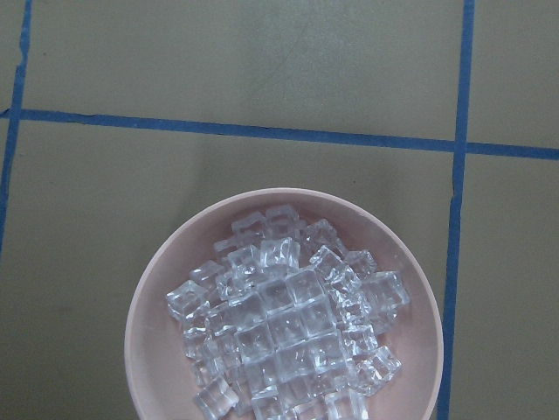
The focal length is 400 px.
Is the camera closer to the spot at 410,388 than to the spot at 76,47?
Yep
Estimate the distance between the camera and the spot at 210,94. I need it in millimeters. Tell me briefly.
It's roughly 366mm from the lens.
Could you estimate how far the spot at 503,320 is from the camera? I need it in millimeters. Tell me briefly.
About 346mm from the camera.
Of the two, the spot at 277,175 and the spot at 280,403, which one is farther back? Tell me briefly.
The spot at 277,175 is further away.
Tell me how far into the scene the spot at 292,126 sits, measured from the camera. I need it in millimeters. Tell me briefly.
Looks like 362mm.
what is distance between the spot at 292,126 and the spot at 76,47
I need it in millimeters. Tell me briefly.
roughly 213mm
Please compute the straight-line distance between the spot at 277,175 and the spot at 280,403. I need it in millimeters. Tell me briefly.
184mm
